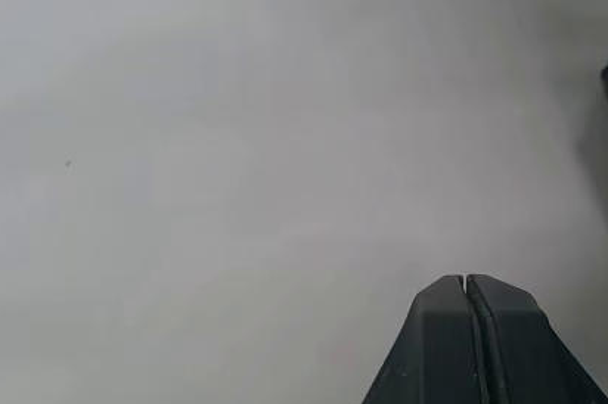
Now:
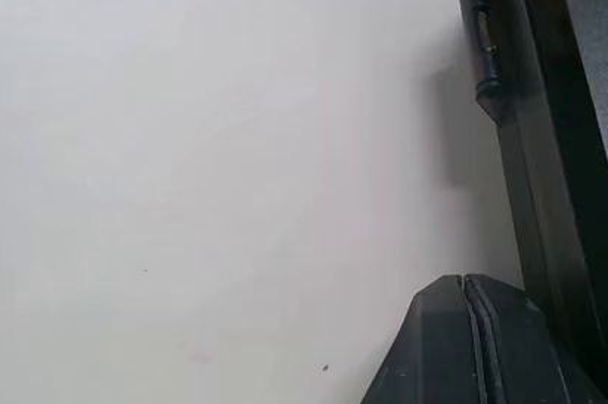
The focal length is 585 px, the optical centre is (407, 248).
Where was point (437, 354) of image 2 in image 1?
on the gripper
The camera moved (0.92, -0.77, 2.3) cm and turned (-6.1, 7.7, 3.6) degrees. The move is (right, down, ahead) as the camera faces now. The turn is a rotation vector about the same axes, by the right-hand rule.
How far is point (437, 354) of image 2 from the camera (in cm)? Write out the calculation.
In image 1: it moves with the camera, so can't triangulate
Estimated depth ≈ 7.1 cm
